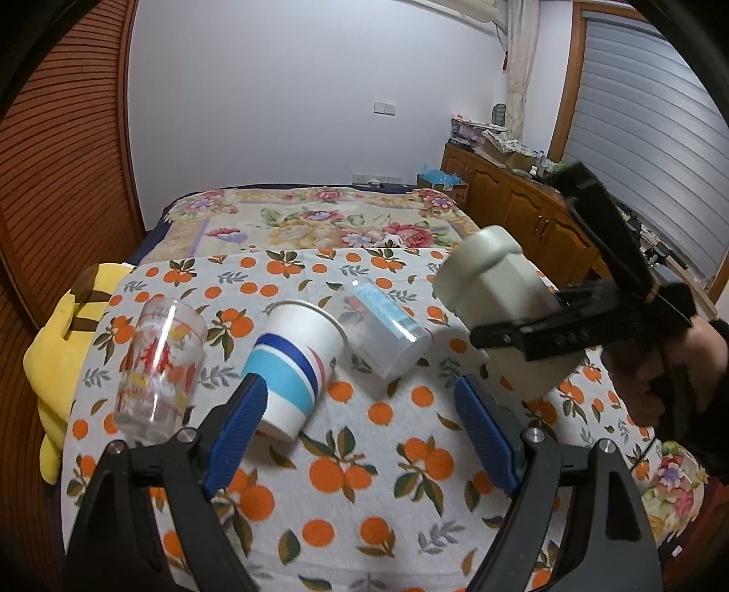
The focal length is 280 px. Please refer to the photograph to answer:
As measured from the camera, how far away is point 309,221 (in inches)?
39.94

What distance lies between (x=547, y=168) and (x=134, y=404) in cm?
221.9

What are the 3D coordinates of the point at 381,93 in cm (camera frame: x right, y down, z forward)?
(14.2, -154.7, 164.4)

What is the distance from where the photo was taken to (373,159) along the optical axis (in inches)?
79.44

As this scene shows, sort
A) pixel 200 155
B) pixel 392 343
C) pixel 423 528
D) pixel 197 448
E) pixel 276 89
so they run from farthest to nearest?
1. pixel 200 155
2. pixel 276 89
3. pixel 392 343
4. pixel 423 528
5. pixel 197 448

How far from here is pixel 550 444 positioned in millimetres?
63

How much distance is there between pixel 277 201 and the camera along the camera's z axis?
1122 mm

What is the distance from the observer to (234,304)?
0.277 m

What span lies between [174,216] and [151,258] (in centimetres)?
38.3

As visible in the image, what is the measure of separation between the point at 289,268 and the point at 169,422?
0.233 m

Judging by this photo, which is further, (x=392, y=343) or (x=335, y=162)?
(x=335, y=162)

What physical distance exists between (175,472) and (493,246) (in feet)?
0.749

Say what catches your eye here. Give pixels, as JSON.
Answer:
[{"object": "clear plastic cup", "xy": [387, 337]}]

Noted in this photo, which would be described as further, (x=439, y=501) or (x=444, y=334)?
(x=444, y=334)

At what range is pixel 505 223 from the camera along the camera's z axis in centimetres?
157.8

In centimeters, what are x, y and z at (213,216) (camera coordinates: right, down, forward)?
(-57.6, -33.6, 93.8)

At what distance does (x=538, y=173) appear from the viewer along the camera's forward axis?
1.506m

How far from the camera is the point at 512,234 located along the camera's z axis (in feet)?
5.063
